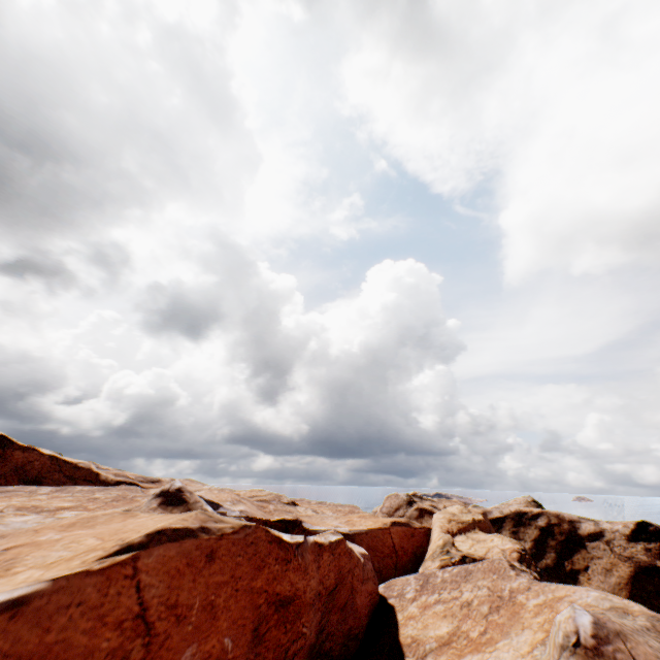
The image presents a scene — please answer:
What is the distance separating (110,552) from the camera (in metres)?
8.91

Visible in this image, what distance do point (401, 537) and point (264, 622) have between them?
86.9ft

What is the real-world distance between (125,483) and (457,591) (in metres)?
49.1

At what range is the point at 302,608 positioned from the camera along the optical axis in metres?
14.5

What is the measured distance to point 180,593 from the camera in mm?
9547

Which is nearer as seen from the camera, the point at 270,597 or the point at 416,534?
the point at 270,597

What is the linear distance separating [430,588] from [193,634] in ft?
59.9

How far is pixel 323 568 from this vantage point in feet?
55.8

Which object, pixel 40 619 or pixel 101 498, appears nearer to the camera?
pixel 40 619

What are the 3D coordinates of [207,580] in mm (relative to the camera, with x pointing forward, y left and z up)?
(10375, 3842, -7862)

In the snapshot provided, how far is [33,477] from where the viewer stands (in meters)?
41.3

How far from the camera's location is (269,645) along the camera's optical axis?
12953 millimetres

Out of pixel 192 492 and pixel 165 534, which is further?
pixel 192 492

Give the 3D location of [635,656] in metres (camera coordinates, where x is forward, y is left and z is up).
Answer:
(11.66, -10.80, -11.53)

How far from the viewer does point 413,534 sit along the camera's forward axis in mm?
35625

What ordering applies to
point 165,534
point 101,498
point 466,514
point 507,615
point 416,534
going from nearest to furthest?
point 165,534
point 507,615
point 101,498
point 416,534
point 466,514

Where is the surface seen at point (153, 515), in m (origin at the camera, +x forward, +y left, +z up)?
(13.57, 7.27, -7.61)

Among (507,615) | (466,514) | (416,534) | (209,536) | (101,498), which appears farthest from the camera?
(466,514)

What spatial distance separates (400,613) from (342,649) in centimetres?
431

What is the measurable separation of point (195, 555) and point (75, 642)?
128 inches

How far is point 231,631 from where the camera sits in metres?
10.8

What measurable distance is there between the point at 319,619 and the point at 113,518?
11308mm

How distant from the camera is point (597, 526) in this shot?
38031 mm
